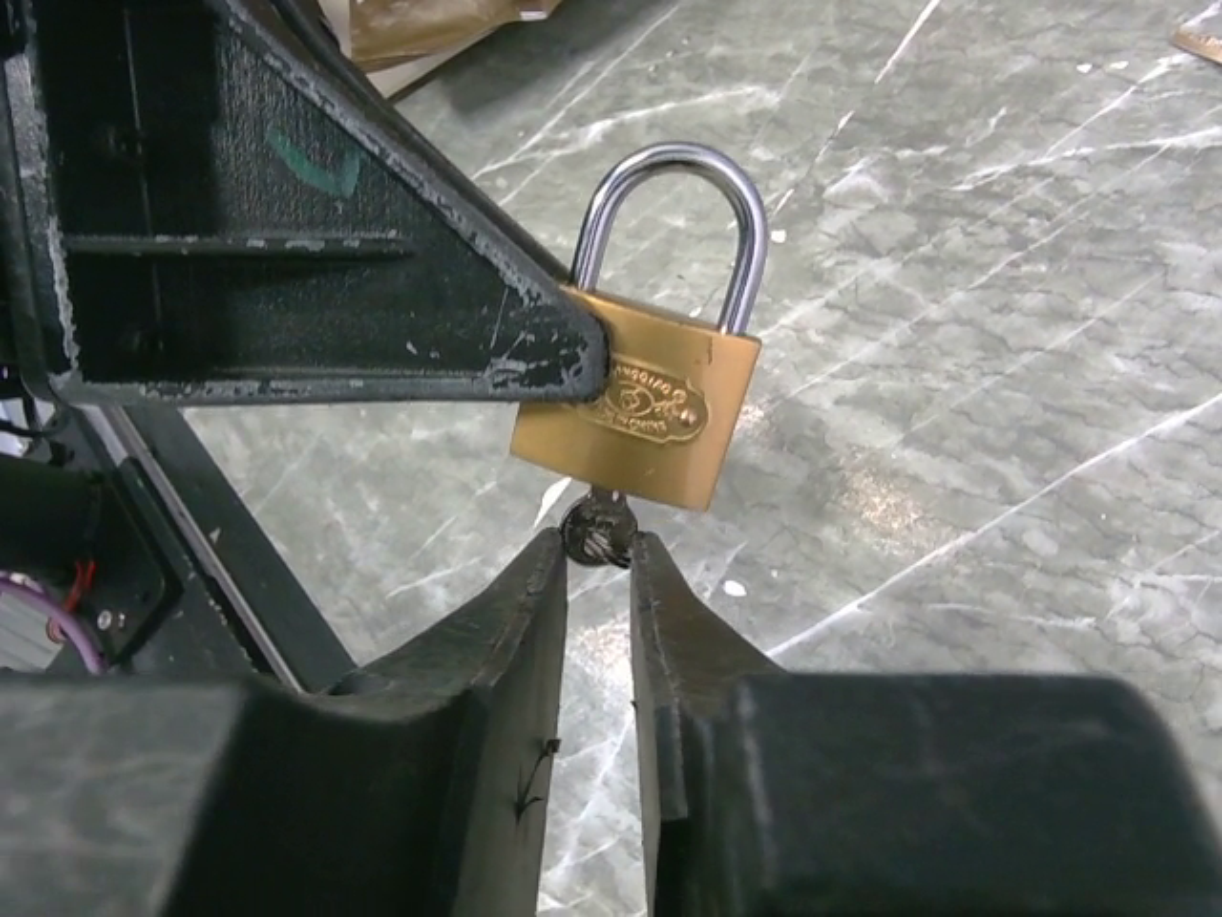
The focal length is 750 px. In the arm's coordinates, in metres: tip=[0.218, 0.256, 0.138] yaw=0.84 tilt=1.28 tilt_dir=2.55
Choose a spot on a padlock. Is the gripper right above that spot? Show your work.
Padlock: at (652, 440)
Where the gripper would land: (598, 547)
Error right in the image ≈ 0.023 m
Error up in the image ≈ 0.010 m
Image right, in the arm's axes = (cos(yaw), sin(yaw)) = (cos(0.84), sin(0.84)) = (0.667, 0.745)
Image up, in the arm's axes = (-sin(yaw), cos(yaw)) = (-0.745, 0.667)
Move = error right · image right + error up · image up = 0.023 · (0.667, 0.745) + 0.010 · (-0.745, 0.667) = (0.008, 0.024) m
Goal = tip + move = (0.218, 0.256) + (0.008, 0.024) = (0.226, 0.280) m
Length of the move = √(0.008² + 0.024²) = 0.025 m
Lined up (within 0.02 m)? 0.025 ≥ 0.02, so no
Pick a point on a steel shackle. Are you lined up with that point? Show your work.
Steel shackle: at (701, 161)
Where the gripper would land: (598, 547)
Error right in the image ≈ 0.039 m
Error up in the image ≈ 0.050 m
Image right, in the arm's axes = (cos(yaw), sin(yaw)) = (cos(0.84), sin(0.84)) = (0.667, 0.745)
Image up, in the arm's axes = (-sin(yaw), cos(yaw)) = (-0.745, 0.667)
Move = error right · image right + error up · image up = 0.039 · (0.667, 0.745) + 0.050 · (-0.745, 0.667) = (-0.011, 0.062) m
Goal = tip + move = (0.218, 0.256) + (-0.011, 0.062) = (0.207, 0.318) m
Length of the move = √((-0.011)² + 0.062²) = 0.063 m
Lined up (within 0.02 m)? 0.063 ≥ 0.02, so no
